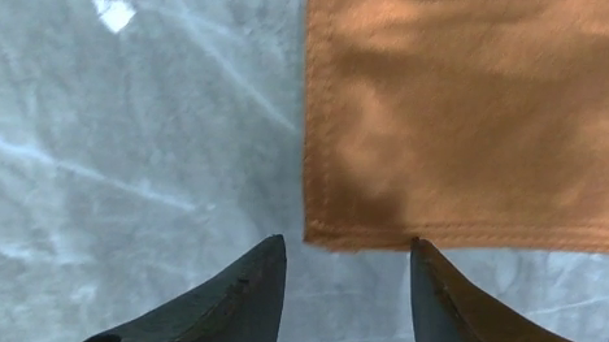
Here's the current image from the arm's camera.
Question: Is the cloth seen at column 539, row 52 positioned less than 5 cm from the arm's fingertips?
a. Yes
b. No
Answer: b. No

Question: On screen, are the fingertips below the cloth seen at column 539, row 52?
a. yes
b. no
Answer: a. yes

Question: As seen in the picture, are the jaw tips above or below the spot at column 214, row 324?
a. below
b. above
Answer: b. above

